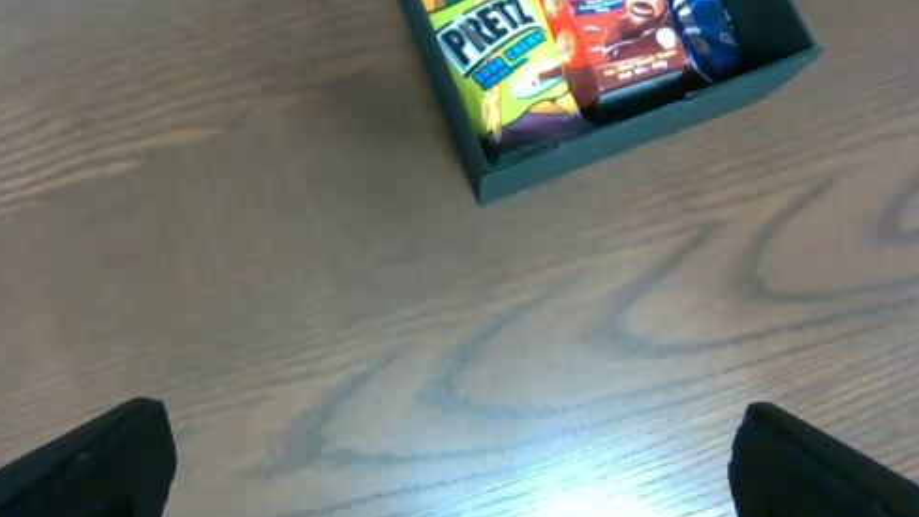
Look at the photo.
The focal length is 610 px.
Operator: How far laterally do the gripper fingers have to travel to be aligned with the blue Cadbury Dairy Milk bar?
Robot: 15.9 centimeters right
Operator: How far up or down in the gripper frame must the TCP shift to be aligned with the blue Cadbury Dairy Milk bar?
Robot: 1.7 centimeters up
Operator: How far forward along the approach axis does the blue Cadbury Dairy Milk bar sit relative to the gripper's fingertips?
Robot: 32.6 centimeters
